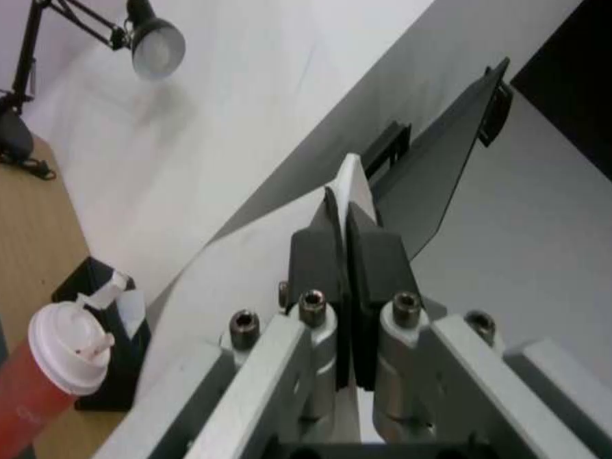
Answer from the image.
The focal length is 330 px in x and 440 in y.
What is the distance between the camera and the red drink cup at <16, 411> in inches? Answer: 13.8 in
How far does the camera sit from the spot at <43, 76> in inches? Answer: 41.9 in
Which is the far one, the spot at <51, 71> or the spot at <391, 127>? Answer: The spot at <51, 71>
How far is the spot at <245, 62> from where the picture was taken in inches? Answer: 34.4 in
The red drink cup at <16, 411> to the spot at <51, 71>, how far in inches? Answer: 40.1 in
